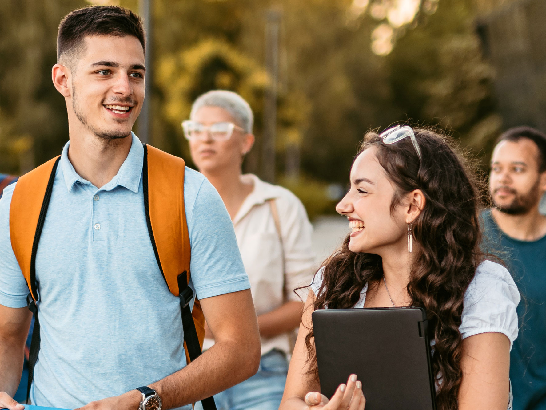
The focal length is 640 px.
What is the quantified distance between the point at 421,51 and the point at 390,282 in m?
44.4

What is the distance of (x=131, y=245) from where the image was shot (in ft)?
7.32

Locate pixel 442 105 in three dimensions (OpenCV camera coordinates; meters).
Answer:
(7.97, -4.66, 29.70)

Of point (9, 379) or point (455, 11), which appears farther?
point (455, 11)

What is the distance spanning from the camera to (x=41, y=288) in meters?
2.31

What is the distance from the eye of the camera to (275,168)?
137 feet

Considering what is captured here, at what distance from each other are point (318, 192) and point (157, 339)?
30.6 metres

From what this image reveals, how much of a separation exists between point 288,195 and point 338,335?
5.71 ft

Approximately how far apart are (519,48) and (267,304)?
54.8ft

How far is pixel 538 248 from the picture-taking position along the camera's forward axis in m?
3.54

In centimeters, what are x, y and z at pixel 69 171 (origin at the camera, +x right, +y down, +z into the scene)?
(-75, -12, 235)

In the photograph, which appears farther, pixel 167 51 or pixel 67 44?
pixel 167 51

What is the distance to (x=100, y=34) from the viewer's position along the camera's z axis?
7.62ft

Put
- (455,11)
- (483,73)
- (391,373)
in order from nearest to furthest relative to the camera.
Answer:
1. (391,373)
2. (483,73)
3. (455,11)

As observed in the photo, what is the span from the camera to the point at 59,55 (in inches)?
96.6

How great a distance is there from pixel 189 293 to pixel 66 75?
3.08ft

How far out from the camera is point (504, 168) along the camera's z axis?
12.8 feet

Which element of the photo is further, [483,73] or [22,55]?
[483,73]

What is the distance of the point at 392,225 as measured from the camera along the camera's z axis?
2.45 metres

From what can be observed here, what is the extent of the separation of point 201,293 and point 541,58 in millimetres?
15858

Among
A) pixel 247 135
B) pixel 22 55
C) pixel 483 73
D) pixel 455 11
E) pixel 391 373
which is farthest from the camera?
pixel 455 11

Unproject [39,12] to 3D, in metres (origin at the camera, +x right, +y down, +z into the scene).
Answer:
(-8.05, -6.64, 22.06)

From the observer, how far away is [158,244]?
2207 mm
